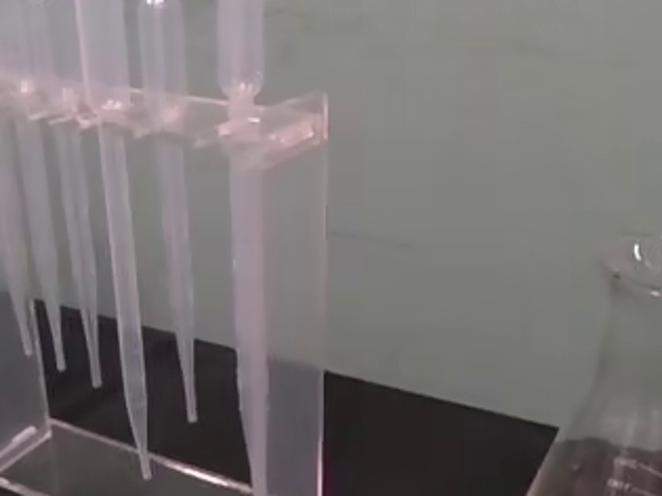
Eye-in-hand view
Is pixel column 646, row 194 nearer the camera than the Erlenmeyer flask at column 625, row 473, or is it the reverse?
Answer:
Erlenmeyer flask at column 625, row 473
Is pixel column 377, row 47 nearer the camera than pixel column 644, row 49, or is it the reverse?
Answer:
pixel column 644, row 49
Is pixel column 118, row 13 nearer the camera than pixel column 396, row 263, or is it the reverse?
Answer:
pixel column 118, row 13
Is pixel column 436, row 158 nearer the camera than pixel column 253, row 154, or is it the reverse?
Answer:
pixel column 253, row 154
Could you work out the distance between the Erlenmeyer flask at column 625, row 473 and pixel column 436, row 158? Give it in centimetres.
Answer:
45.1
Measure how far pixel column 253, row 154 and pixel column 396, row 263 are from each other. Give it in centimetres.
Answer:
48.2
